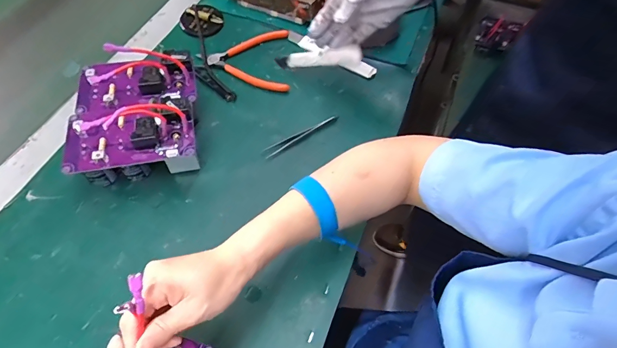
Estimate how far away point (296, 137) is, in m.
0.512
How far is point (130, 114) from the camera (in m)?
0.420
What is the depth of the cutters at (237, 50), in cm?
58.4
